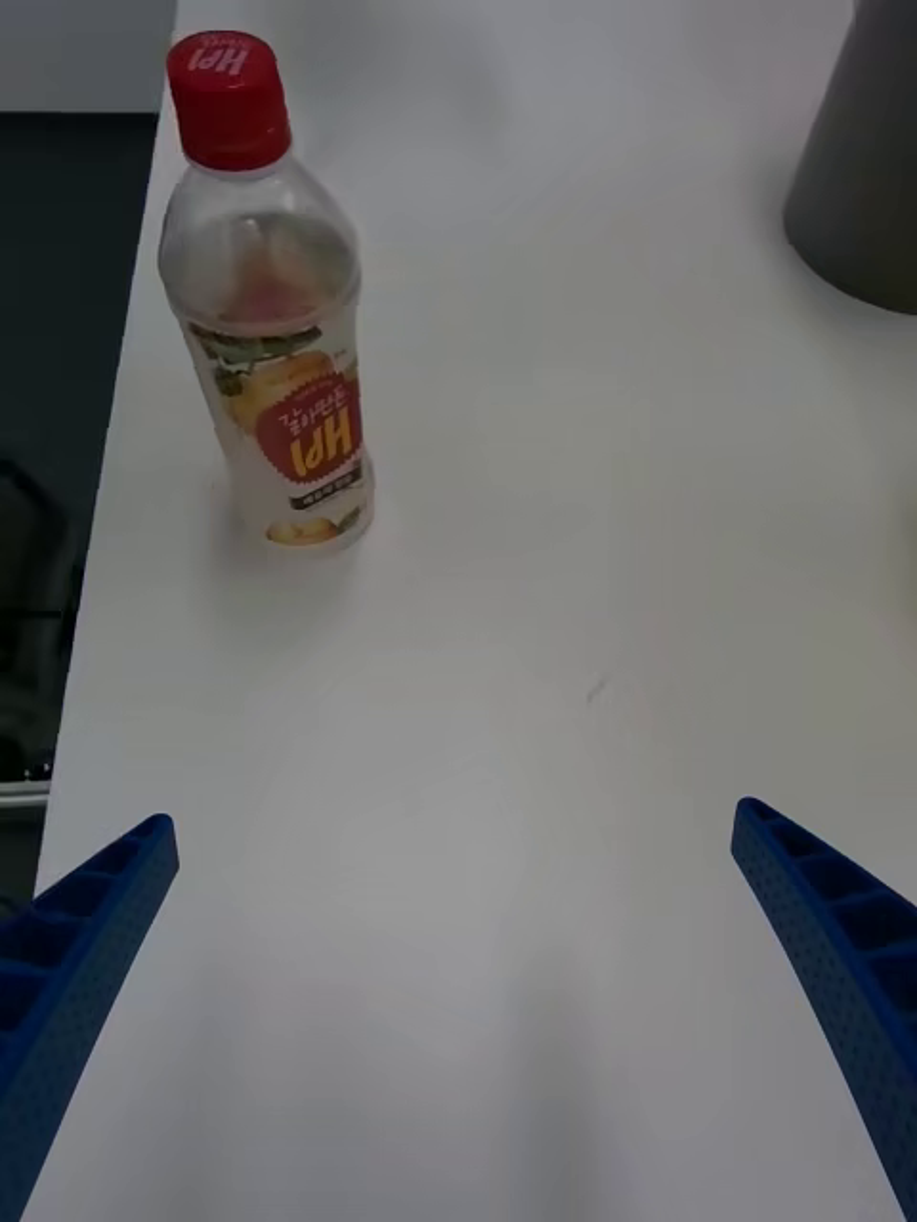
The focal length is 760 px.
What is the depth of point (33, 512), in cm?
53.3
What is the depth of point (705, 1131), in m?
0.273
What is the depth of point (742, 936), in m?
0.305
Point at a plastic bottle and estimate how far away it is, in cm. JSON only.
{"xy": [270, 316], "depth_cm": 24.1}
